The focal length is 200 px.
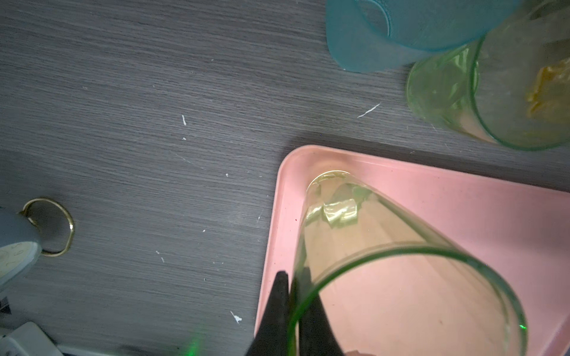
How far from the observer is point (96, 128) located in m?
0.210

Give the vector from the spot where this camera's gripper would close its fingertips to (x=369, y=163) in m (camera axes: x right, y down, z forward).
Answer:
(0.081, -0.058, 0.112)

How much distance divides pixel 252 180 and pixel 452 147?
209mm

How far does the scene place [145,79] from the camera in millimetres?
196

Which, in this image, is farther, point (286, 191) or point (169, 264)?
point (169, 264)

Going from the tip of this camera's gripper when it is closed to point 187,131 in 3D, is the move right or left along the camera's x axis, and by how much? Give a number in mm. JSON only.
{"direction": "left", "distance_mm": 108}

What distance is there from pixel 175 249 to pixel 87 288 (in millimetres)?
142

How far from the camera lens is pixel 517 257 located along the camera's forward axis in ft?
0.748

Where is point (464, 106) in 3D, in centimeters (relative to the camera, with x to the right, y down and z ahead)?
(9.7, -3.4, 11.2)

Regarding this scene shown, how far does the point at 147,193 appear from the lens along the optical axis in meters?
0.227

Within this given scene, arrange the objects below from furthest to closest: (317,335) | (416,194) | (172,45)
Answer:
(416,194), (172,45), (317,335)

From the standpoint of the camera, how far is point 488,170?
0.676 feet

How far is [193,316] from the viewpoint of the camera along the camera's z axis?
10.69 inches

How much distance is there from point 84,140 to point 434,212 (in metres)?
0.386

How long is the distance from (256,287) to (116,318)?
207mm

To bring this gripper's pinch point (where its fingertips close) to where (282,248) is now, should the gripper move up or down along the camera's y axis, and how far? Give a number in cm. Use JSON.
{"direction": "down", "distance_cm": 3.4}

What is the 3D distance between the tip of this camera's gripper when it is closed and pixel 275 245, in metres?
0.145

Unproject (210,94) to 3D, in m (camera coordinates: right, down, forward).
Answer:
(-0.081, -0.071, 0.197)

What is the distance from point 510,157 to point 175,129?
0.346 meters

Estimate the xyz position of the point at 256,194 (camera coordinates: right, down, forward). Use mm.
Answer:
(-40, 24, 223)

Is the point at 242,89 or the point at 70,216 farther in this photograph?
the point at 70,216

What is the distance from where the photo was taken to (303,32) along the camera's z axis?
181mm

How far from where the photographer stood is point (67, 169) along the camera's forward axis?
223 mm

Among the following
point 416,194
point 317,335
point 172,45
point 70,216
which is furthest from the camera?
point 70,216

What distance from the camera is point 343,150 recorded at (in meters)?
0.205

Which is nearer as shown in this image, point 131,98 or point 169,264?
point 131,98

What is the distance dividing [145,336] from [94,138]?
263mm
